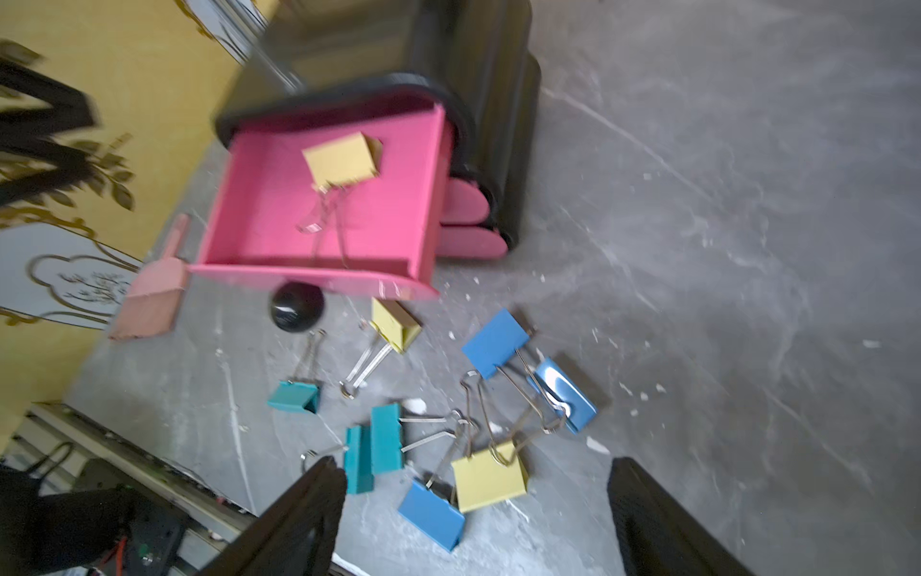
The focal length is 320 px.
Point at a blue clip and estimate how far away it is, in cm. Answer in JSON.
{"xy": [490, 349], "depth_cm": 27.6}
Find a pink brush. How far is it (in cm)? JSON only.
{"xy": [145, 318], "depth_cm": 46.5}
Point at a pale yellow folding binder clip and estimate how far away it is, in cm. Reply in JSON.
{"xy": [395, 325], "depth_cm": 31.0}
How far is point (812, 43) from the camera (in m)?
0.303
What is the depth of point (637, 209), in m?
0.298
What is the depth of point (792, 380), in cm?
22.0
